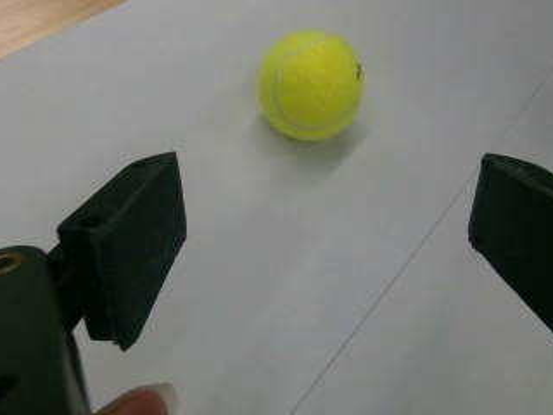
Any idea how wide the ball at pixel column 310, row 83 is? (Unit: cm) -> I'd estimate 6.4 centimeters.
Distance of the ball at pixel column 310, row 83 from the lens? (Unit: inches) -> Maybe 8.2 inches.
